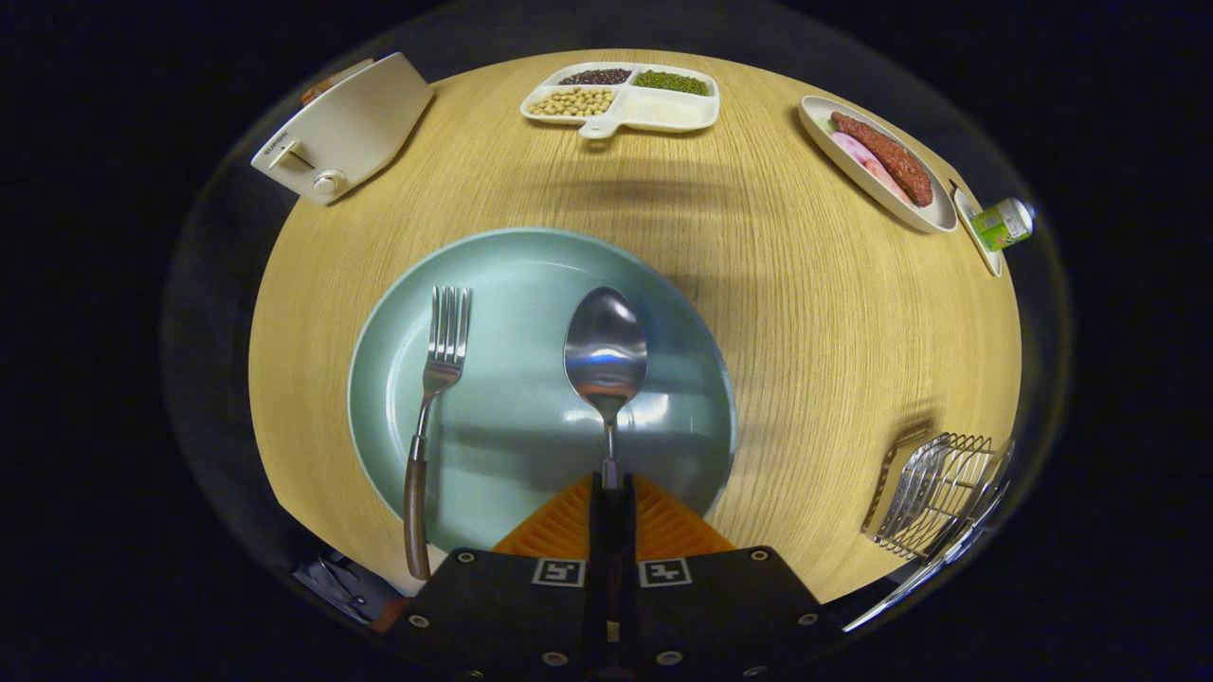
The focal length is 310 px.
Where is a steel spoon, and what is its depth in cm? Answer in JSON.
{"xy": [604, 339], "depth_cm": 14.3}
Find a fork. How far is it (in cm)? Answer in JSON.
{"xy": [452, 299], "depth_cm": 15.3}
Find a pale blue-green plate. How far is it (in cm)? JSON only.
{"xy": [515, 429], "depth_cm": 15.5}
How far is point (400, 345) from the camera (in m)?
0.151
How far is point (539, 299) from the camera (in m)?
0.156
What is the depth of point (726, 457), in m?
0.126
